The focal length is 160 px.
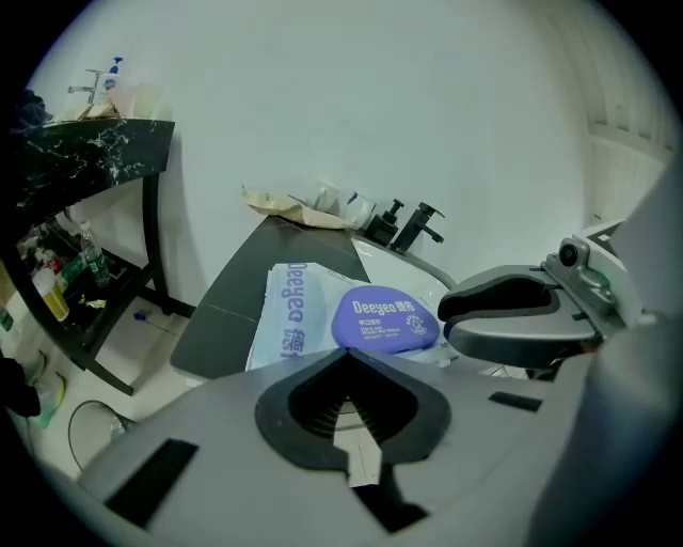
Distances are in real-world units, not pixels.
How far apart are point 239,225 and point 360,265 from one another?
42.2 cm

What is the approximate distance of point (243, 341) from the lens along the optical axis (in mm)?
91

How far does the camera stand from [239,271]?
133 mm

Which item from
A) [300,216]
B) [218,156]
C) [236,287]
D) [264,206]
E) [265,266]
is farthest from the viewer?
[218,156]

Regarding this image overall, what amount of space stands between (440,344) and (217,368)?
17.8 cm

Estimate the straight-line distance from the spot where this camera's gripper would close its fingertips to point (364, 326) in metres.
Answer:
0.018

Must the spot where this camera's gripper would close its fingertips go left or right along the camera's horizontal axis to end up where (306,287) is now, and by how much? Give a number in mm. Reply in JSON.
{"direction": "left", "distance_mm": 36}

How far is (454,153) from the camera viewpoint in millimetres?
397

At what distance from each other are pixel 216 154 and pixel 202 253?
1.146 ft

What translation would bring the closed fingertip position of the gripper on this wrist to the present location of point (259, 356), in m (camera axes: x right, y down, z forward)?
(-0.056, -0.005, -0.029)

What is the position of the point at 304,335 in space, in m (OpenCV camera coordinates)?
(-0.025, 0.042, 0.100)

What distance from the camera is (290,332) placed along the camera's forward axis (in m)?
0.096

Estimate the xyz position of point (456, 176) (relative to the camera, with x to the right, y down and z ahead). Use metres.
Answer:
(0.392, -0.332, 0.445)

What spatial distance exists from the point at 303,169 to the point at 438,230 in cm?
52.5

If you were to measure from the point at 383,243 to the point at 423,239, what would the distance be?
205mm

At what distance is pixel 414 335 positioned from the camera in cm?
12.9

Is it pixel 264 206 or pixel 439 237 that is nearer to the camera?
pixel 264 206

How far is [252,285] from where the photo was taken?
12.9 cm

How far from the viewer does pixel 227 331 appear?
0.089m

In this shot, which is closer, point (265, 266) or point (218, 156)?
point (265, 266)

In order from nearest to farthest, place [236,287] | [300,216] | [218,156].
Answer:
[236,287]
[300,216]
[218,156]

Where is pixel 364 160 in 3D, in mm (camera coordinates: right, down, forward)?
(59, -313, 399)

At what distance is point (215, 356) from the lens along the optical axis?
0.241 feet

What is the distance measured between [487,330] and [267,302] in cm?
14.5

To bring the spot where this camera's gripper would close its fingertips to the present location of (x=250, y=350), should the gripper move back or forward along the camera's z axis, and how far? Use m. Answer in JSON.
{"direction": "back", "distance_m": 0.024}

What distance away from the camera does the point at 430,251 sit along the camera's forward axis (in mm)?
625
